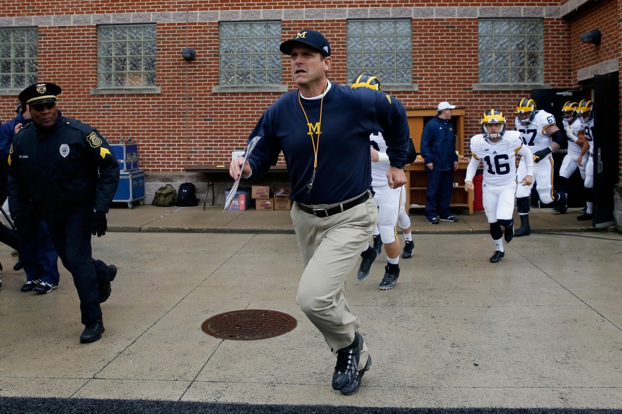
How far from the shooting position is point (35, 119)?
16.7ft

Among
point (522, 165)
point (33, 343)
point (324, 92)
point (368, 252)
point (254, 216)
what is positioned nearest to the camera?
point (324, 92)

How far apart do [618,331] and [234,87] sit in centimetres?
966

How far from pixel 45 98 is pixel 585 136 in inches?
377

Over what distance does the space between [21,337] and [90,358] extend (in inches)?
36.5

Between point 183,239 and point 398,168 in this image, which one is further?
point 183,239

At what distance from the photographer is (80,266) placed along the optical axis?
5102 millimetres

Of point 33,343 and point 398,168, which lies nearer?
point 398,168

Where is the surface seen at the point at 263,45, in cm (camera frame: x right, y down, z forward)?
(-98, -337, 1318)

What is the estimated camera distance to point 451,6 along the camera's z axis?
12.7m

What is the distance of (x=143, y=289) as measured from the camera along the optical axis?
6809mm

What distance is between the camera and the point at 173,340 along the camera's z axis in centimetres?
505

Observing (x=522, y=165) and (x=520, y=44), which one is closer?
(x=522, y=165)

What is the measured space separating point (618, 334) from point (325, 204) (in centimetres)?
279

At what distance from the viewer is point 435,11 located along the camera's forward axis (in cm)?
1273

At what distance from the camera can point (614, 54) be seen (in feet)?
35.2

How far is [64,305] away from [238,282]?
6.02ft

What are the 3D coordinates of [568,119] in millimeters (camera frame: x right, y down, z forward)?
(4829, -1636, 11852)

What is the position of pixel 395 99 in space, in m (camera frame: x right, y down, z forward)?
(0.58, -0.73, 4.29)

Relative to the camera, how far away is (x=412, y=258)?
8.37 metres

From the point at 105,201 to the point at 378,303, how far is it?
106 inches

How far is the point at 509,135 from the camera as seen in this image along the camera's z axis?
8109mm

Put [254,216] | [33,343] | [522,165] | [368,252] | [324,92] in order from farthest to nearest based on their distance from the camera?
[254,216]
[522,165]
[368,252]
[33,343]
[324,92]
